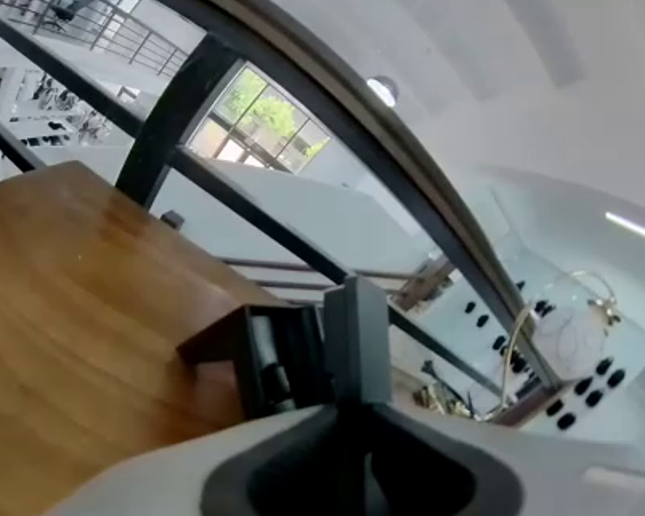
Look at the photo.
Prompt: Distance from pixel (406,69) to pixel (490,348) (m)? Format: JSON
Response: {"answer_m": 5.35}

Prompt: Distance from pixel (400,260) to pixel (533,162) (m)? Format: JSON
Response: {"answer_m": 1.74}

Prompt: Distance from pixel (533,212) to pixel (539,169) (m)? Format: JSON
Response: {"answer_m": 1.79}

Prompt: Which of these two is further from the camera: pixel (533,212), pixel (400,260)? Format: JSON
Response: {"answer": "pixel (533,212)"}

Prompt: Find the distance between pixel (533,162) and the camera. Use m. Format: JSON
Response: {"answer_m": 1.89}

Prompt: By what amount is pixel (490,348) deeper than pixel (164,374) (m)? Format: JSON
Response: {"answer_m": 3.09}

